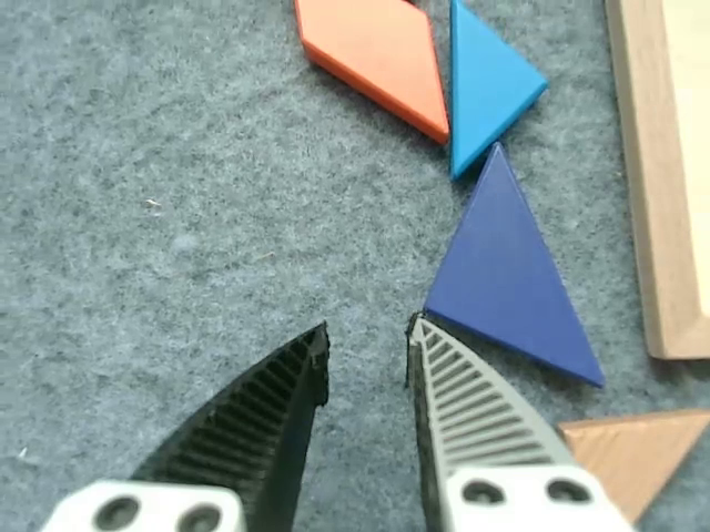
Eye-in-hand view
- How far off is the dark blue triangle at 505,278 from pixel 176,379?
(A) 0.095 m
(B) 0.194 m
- (A)
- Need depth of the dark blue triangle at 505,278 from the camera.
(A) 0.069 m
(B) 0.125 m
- (B)
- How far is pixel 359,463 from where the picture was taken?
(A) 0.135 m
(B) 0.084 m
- (A)
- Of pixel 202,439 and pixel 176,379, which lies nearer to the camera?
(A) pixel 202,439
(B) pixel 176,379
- (A)
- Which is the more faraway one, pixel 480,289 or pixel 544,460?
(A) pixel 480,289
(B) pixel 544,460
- (A)
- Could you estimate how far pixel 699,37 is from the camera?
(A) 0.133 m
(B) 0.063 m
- (A)
